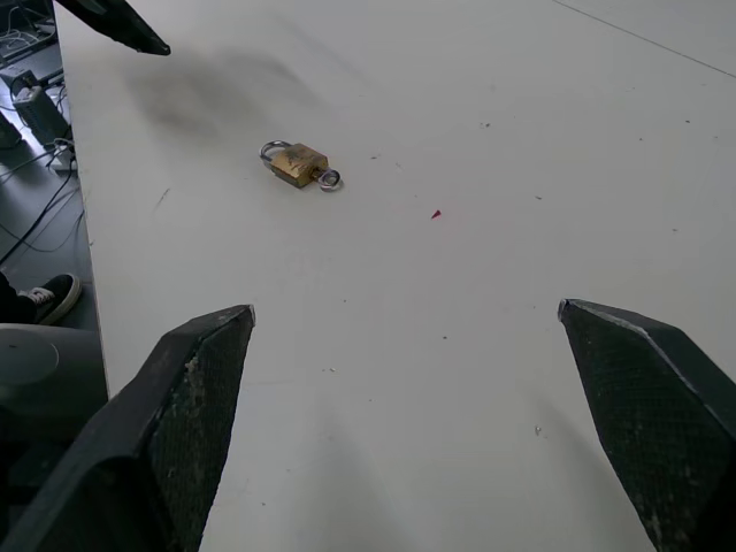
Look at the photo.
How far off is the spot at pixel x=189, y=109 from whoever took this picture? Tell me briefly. Somewhere near 297 mm.
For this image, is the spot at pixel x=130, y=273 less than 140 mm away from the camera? no
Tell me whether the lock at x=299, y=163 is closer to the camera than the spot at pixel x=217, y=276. no
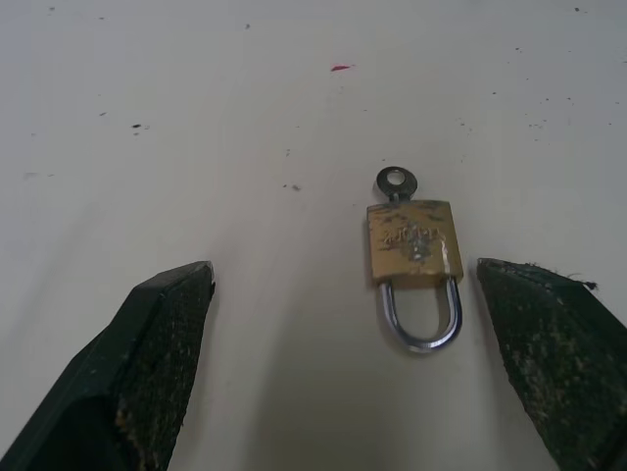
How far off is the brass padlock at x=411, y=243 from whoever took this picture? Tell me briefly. Somewhere near 100 mm.
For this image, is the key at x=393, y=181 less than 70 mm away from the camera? no
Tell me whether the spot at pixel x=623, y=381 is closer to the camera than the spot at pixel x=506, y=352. yes
